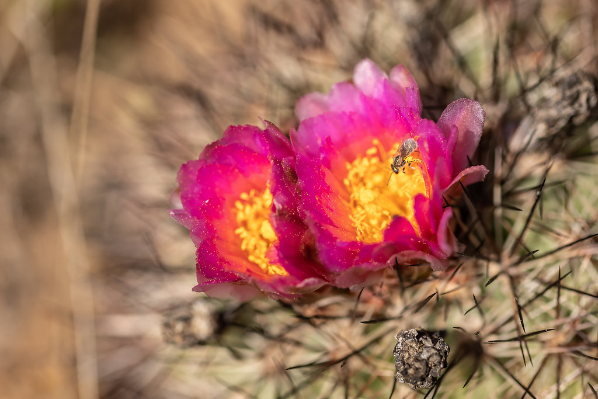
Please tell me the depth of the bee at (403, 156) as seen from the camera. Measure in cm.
Its depth is about 13.5 centimeters.

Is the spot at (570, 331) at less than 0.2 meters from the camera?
Yes

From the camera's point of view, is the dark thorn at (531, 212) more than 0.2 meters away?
No

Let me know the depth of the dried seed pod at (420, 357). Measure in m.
About 0.137 meters.

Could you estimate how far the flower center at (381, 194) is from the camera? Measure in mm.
Somewhere near 146 millimeters.

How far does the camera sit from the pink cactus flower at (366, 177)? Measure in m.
Roughly 0.147 meters from the viewpoint.

